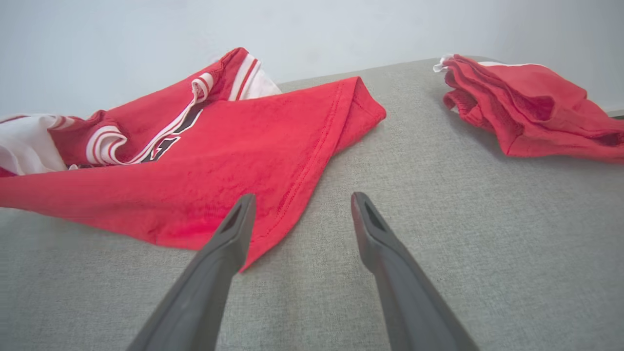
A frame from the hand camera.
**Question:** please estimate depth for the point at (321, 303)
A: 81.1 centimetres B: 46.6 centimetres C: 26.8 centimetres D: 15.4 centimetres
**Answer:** D

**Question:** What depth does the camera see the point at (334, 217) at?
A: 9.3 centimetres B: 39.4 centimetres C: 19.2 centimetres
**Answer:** C

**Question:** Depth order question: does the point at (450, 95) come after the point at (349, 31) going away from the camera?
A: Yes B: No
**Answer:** B

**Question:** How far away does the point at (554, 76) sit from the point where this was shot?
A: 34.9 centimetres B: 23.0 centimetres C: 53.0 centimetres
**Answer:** B

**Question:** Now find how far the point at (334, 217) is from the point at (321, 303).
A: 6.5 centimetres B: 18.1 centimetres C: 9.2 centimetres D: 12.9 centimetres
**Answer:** A

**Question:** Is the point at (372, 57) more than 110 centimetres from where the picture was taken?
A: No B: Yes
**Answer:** A

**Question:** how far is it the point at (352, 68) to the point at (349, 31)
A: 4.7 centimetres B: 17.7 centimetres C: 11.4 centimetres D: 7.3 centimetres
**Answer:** D

